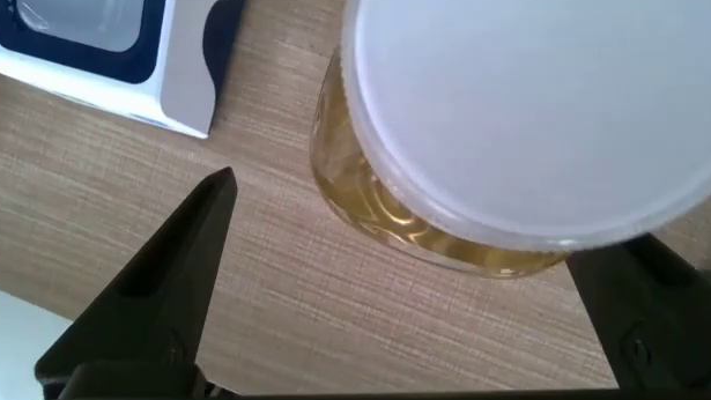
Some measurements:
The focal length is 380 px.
1. Say which is nearer to the lens: the surface at (45, 38) or the surface at (530, 323).
surface at (45, 38)
2. Camera distance of the surface at (571, 382) (metres)? Number only.
0.199
3. I'm wondering how far the surface at (45, 38) is from the surface at (530, 323). Answer in metres. Number only.
0.269
